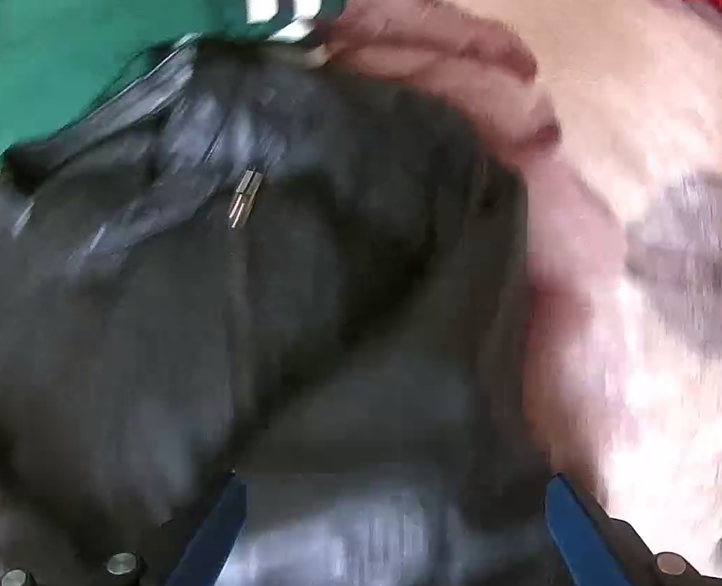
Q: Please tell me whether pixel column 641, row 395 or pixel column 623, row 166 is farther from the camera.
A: pixel column 623, row 166
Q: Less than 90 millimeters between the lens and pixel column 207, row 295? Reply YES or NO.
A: NO
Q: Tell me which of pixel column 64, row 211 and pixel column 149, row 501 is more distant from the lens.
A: pixel column 64, row 211
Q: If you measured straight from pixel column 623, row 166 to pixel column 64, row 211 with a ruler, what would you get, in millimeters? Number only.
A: 301
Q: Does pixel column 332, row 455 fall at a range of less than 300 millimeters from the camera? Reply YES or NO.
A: YES
